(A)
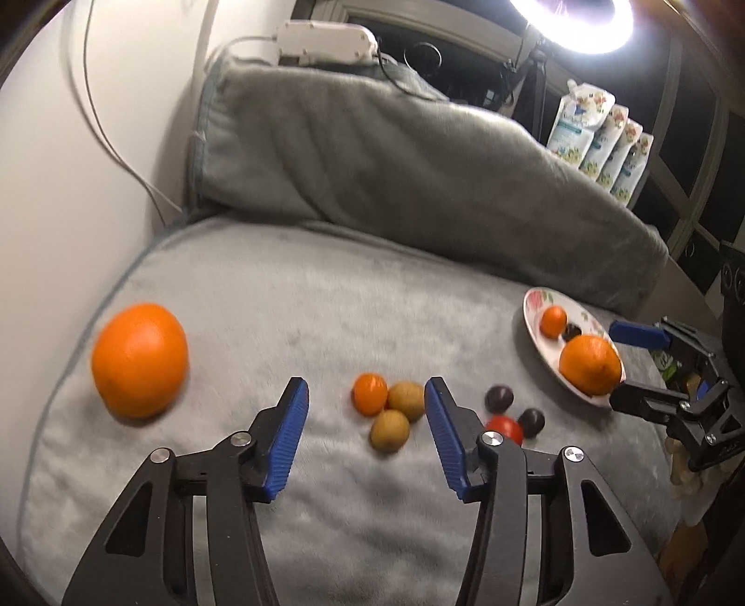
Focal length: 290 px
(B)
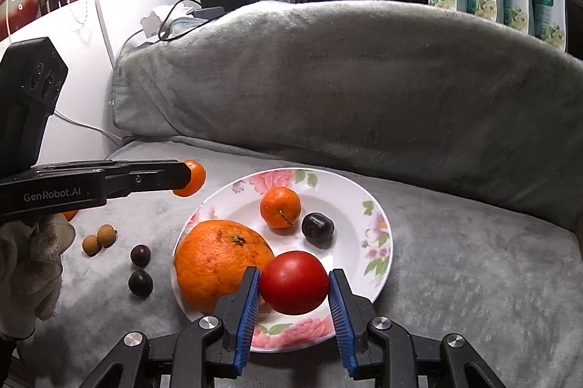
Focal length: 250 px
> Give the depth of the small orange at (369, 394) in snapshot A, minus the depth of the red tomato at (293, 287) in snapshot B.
7.8 centimeters
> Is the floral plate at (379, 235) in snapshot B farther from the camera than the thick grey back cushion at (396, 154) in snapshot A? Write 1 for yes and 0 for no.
0
